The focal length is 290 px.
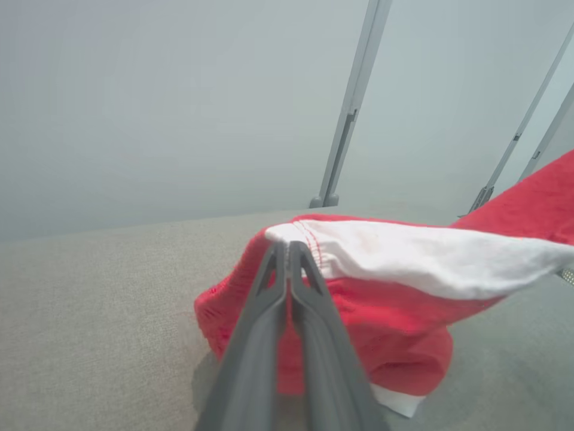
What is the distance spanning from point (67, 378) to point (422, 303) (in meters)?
0.242

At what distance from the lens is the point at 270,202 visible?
83.0cm

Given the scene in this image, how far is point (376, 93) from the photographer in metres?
0.814

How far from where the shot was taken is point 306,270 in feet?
0.291

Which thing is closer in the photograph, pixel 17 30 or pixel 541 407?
pixel 541 407

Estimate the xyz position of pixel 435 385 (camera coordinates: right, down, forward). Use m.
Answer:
(0.121, 0.139, 0.228)

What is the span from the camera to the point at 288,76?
67.9 centimetres

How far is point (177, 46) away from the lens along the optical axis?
553 mm

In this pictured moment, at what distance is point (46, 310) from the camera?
249mm

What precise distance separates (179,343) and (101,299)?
9.1 centimetres

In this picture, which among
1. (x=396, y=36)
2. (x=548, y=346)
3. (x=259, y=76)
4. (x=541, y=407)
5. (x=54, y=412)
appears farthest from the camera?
(x=396, y=36)

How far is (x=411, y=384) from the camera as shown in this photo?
0.226 m

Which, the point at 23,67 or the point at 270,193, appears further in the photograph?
the point at 270,193

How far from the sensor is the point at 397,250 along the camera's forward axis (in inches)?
4.50

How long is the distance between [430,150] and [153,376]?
42.76 inches

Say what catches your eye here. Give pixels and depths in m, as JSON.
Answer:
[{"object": "garment", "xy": [418, 257], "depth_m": 0.115}]

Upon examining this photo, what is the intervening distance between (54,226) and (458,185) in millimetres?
1375

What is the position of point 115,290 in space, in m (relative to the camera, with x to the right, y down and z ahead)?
(-0.166, 0.072, 0.282)
